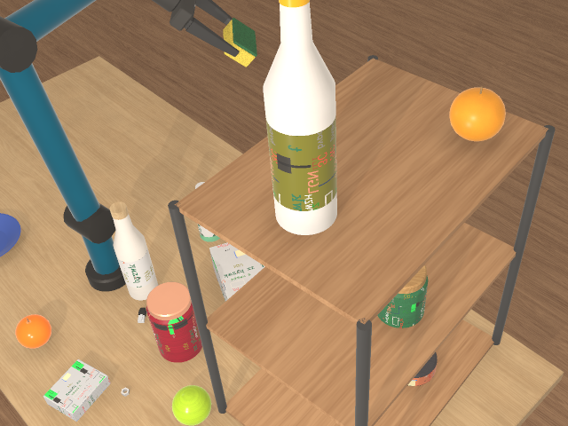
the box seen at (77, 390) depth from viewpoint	4.1 ft
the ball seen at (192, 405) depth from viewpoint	3.9 ft
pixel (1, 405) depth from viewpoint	7.6 ft
